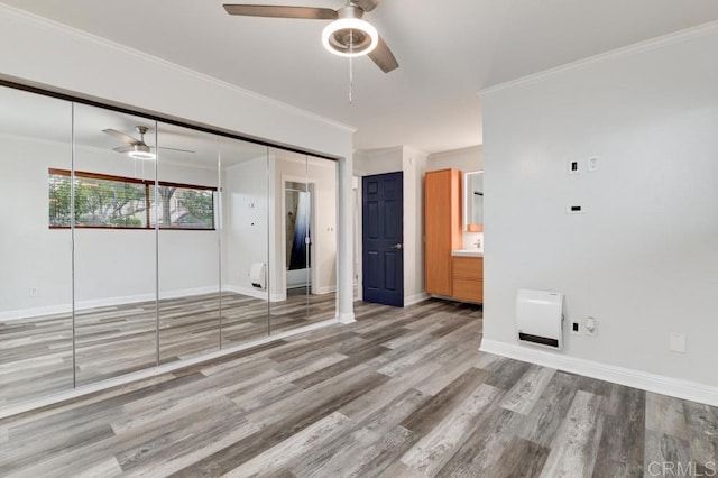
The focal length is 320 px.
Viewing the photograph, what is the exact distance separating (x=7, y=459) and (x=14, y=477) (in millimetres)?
220

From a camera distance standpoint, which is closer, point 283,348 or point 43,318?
point 43,318

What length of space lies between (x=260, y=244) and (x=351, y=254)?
4.24 feet

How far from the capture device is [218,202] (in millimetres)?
3217

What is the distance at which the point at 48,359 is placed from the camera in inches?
94.2

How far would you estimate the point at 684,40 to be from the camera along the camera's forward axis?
2.35 meters

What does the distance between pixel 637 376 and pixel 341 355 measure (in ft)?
8.13

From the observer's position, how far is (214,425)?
203 cm

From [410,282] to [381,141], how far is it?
2.37m

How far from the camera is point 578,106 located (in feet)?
9.12

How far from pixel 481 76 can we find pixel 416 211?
284 centimetres

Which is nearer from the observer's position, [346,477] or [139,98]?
[346,477]

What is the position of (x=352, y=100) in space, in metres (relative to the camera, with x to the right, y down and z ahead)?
(-0.07, -1.50, 3.43)

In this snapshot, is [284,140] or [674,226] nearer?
[674,226]

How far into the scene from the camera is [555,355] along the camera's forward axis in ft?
9.51

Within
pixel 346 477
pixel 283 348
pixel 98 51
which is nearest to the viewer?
pixel 346 477

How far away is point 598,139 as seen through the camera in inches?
106

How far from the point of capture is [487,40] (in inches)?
94.8

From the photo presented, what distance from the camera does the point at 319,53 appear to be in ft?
8.39

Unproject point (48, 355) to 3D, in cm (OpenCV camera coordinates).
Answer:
(-234, 87, 239)

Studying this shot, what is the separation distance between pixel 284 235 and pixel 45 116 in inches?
87.7

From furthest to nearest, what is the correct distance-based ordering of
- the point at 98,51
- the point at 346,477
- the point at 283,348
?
the point at 283,348 > the point at 98,51 > the point at 346,477

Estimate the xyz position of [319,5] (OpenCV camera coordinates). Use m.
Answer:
(-0.26, -1.51, 2.04)
